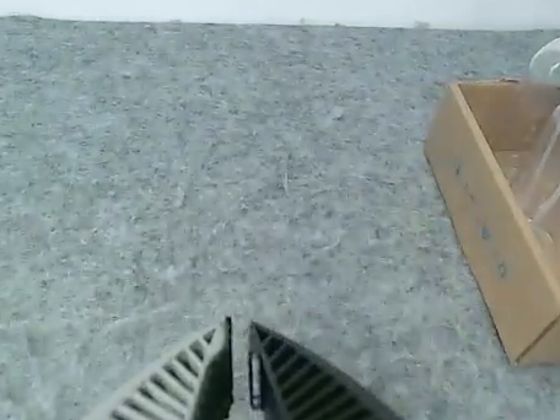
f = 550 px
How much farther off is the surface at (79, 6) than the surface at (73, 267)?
~17.4cm

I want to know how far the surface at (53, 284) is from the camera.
~27.2cm

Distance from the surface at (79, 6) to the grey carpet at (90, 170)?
~19.0cm

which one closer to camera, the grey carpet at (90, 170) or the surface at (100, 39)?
The grey carpet at (90, 170)

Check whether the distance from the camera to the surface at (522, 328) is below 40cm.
Yes

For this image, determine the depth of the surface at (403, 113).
~39.7cm

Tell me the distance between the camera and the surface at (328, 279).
~28.7cm

